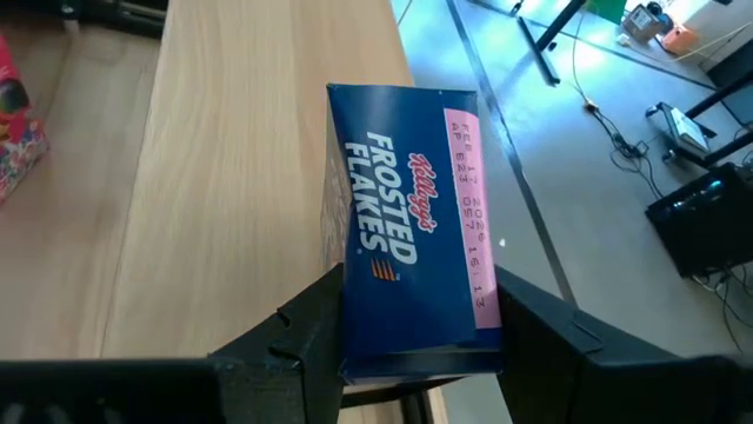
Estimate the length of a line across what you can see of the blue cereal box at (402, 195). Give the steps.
Actual span ≈ 7.0 cm
Opposite edges: (392, 87), (420, 377)
Span in pixels = √((420 - 392)² + (377 - 87)²) = 291 px
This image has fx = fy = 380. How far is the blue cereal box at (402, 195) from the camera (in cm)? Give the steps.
Depth = focal length × actual span / span in pixels = 380 × 7.0 / 291 = 9.1 cm
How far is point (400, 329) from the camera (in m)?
0.079
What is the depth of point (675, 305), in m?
2.016
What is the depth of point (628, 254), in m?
2.086
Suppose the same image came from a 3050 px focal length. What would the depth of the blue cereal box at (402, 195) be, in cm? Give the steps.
Depth = focal length × actual span / span in pixels = 3050 × 7.0 / 291 = 73.4 cm
